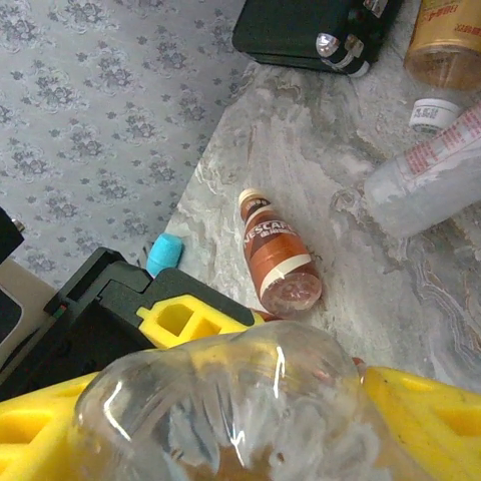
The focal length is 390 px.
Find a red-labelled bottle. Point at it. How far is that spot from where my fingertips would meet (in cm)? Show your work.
Where the fingertips would meet: pixel (244, 389), depth ≈ 9.3 cm
Red-labelled bottle: pixel (284, 273), depth ≈ 32.8 cm
Forward = object depth − fingertip depth = 32.8 − 9.3 = 23.5 cm
Right of the fingertips ≈ 3.6 cm
Down from the fingertips ≈ -0.8 cm
Distance = √(forward² + right² + down²) = √(23.5² + 3.6² + (-0.8)²) = 23.8 cm
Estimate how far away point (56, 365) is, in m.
0.134
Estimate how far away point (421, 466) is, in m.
0.063
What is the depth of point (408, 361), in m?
0.287
